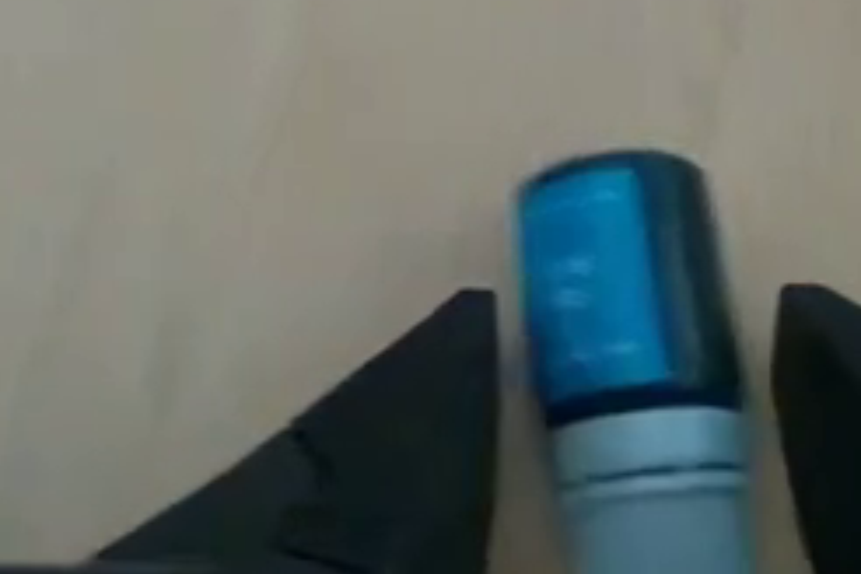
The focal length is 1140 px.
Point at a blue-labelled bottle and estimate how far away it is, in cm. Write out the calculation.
Location: (624, 302)
Opposite edges: (556, 464), (742, 432)
Span in pixels = sqrt((742 - 556)^2 + (464 - 432)^2) = 189 px
Real span: about 1.6 cm
Depth = focal length * real span / span in pixels = 1140 * 1.6 / 189 = 9.7 cm
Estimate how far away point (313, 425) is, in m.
0.075
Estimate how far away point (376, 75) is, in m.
0.130
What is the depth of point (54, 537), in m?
0.106
